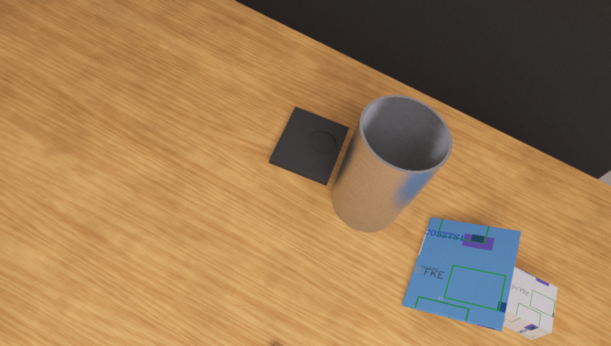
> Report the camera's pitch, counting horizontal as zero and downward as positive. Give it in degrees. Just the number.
57
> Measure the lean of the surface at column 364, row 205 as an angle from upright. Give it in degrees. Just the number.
2
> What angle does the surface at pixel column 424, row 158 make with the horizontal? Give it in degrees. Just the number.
89
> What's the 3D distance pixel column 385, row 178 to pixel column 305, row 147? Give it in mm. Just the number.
195
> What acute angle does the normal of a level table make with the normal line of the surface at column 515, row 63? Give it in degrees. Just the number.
90
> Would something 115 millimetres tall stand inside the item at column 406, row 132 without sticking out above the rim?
yes
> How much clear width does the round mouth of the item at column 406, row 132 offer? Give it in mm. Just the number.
103
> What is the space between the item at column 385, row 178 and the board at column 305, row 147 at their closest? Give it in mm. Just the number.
9
